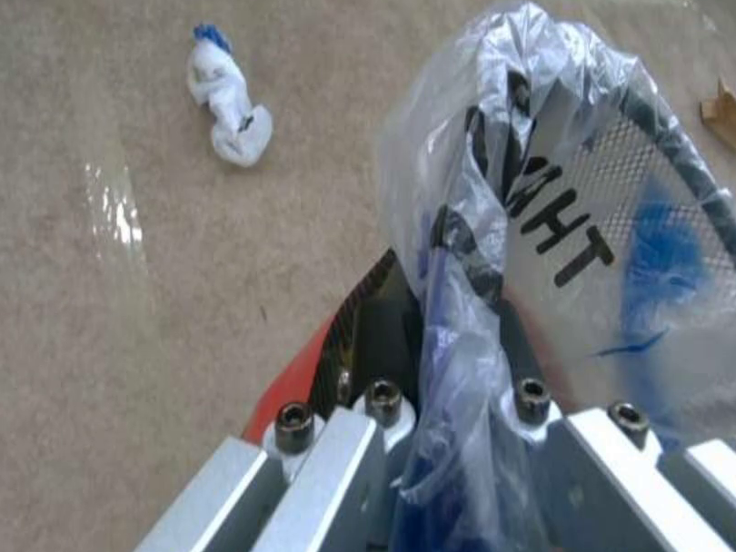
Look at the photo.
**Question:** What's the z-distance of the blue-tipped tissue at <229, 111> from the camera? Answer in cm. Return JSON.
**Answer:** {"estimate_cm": 53.5}

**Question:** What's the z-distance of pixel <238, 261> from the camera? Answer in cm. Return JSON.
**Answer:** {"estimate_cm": 50.4}

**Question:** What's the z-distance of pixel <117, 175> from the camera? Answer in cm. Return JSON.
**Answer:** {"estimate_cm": 50.5}

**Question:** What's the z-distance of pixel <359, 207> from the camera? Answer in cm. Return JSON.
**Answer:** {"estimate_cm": 59.3}

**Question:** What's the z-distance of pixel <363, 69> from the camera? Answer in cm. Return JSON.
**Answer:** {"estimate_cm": 71.8}

